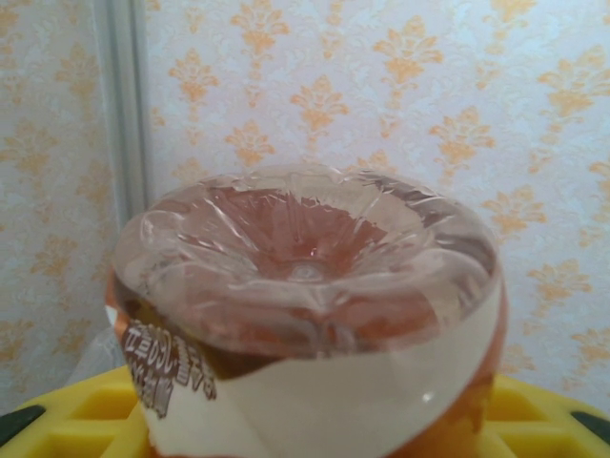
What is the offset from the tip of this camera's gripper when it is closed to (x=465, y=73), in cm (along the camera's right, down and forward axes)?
(14.5, -17.3, 23.6)

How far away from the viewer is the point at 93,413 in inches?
2.49

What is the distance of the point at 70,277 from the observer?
434 millimetres

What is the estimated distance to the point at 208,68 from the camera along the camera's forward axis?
398 mm

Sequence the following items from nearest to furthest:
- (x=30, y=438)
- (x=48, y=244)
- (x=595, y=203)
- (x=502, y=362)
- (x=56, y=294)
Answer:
(x=30, y=438) < (x=595, y=203) < (x=48, y=244) < (x=56, y=294) < (x=502, y=362)

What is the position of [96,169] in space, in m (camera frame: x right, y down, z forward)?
(-0.235, -0.070, 0.429)

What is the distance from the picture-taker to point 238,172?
0.45 meters

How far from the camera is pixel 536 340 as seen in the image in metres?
0.43

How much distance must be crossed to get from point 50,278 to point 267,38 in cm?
34.4

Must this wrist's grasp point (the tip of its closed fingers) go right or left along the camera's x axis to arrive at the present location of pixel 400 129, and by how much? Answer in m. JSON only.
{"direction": "right", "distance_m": 0.098}

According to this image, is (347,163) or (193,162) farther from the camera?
(193,162)

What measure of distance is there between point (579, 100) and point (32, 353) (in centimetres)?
59.4

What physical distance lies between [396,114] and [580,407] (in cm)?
33.4

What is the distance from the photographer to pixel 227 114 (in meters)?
0.41

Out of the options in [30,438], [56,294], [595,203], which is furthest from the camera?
[56,294]

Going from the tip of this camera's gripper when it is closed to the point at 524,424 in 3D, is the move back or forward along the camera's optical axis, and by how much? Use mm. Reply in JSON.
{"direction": "back", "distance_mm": 35}

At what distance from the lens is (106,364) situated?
311mm

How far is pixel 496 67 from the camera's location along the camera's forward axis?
1.050 ft

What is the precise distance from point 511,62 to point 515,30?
0.080 ft

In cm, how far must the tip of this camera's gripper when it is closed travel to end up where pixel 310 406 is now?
6.1

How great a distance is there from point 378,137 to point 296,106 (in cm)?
9.1

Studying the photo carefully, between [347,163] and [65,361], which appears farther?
[65,361]

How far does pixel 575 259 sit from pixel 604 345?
116mm

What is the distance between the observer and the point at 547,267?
0.39 m

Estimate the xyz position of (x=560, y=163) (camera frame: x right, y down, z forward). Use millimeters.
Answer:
(238, -60, 339)

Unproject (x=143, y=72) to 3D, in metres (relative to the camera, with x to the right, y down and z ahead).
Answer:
(-0.176, -0.176, 0.417)

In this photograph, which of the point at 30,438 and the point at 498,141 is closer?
the point at 30,438
